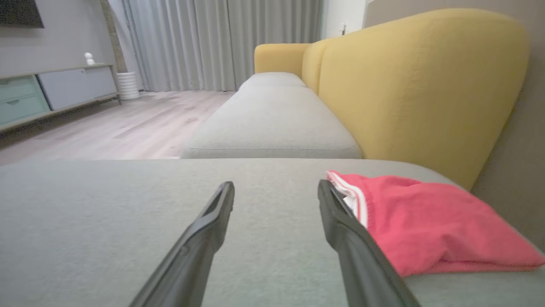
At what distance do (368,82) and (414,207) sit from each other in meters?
0.535

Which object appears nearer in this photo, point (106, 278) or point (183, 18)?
point (106, 278)

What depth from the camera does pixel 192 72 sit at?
3.535m

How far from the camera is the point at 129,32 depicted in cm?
312.0

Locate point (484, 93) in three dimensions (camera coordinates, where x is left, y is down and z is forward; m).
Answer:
(-0.498, -0.184, 0.470)

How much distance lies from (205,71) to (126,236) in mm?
3843

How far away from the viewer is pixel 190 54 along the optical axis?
339.6cm

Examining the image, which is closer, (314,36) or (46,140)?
(46,140)

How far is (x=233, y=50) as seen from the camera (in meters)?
3.387

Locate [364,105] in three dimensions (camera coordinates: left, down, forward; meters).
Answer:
(-0.304, -0.218, 0.694)

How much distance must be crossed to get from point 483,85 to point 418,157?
0.212 meters

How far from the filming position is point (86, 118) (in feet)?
7.256

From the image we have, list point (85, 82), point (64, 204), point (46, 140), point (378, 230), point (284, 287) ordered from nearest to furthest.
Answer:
point (284, 287) → point (378, 230) → point (64, 204) → point (46, 140) → point (85, 82)

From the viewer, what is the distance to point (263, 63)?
8.772ft

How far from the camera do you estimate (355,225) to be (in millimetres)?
78

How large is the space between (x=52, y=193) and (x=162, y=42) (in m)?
3.893

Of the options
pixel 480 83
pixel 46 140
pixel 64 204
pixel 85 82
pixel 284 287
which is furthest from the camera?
pixel 85 82

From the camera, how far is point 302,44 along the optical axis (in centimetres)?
259.8

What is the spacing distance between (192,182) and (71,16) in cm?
339.6

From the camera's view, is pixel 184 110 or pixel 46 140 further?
pixel 184 110

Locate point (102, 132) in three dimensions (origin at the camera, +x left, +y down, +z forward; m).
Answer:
(1.501, -0.341, 1.810)

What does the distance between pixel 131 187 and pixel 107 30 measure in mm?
3712

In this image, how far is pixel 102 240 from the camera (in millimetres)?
245
